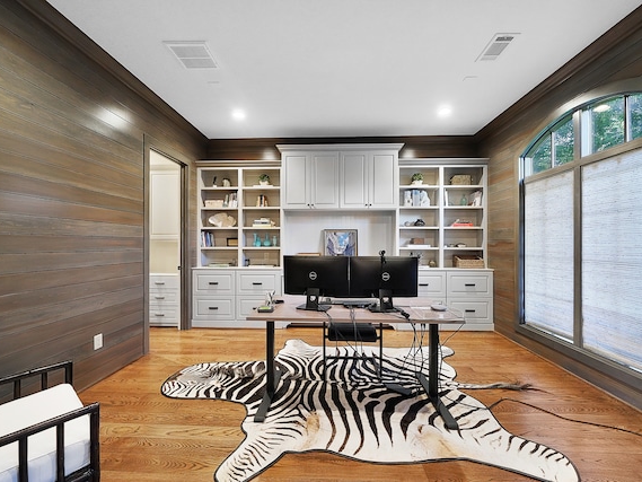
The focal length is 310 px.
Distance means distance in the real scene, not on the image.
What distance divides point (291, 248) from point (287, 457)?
3226mm

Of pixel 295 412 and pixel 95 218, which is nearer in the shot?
pixel 295 412

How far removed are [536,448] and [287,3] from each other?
3154 millimetres

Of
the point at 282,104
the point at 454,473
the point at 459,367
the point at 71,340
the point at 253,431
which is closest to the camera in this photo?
the point at 454,473

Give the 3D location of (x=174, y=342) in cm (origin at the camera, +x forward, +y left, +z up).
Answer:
(380, 177, -123)

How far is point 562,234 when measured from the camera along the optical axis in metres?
2.97

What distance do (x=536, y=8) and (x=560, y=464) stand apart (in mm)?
2813

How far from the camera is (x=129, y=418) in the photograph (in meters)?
2.16

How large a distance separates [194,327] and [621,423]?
4.44m

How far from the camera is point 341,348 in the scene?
11.5 ft

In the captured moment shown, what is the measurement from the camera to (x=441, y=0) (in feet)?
6.53

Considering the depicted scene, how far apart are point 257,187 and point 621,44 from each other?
396 cm

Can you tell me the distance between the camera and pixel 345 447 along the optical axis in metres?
1.82

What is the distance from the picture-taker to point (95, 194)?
2.64 m

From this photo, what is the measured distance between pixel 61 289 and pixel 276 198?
291 centimetres

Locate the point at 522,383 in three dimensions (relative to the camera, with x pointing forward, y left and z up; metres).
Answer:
(2.62, -1.74, -1.22)

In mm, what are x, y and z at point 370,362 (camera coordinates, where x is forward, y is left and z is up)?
(3084, -501, -1216)

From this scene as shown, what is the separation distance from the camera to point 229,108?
3.68 meters

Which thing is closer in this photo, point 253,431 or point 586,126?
point 253,431

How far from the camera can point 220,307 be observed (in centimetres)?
438

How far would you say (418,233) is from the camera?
15.3 ft

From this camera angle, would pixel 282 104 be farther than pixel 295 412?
Yes

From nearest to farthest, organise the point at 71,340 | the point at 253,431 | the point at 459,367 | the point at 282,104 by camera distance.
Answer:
1. the point at 253,431
2. the point at 71,340
3. the point at 459,367
4. the point at 282,104
